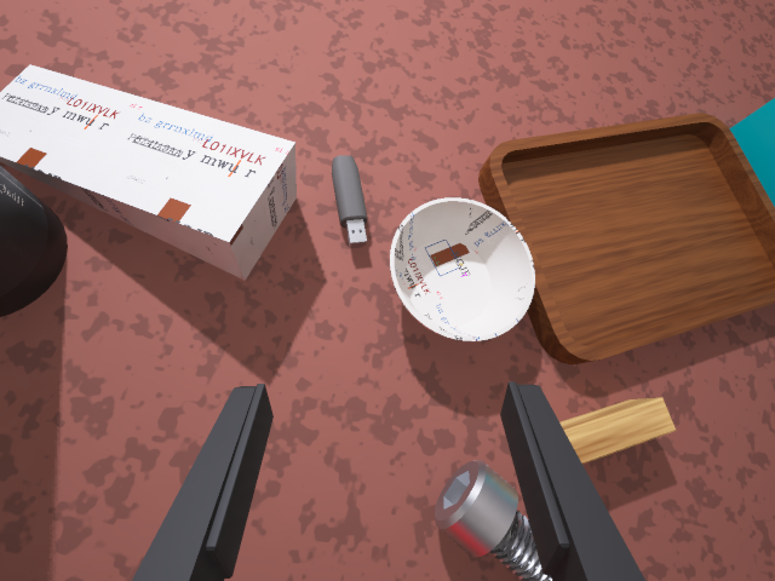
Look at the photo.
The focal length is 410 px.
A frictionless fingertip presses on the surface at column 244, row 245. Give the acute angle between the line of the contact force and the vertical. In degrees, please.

About 90 degrees

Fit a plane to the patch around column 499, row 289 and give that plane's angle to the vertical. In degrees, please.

About 30 degrees

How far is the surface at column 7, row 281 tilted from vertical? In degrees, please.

About 0 degrees

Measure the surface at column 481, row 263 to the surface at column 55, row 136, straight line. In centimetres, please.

About 20.2 cm

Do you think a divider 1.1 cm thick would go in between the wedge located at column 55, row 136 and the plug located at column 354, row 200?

Yes

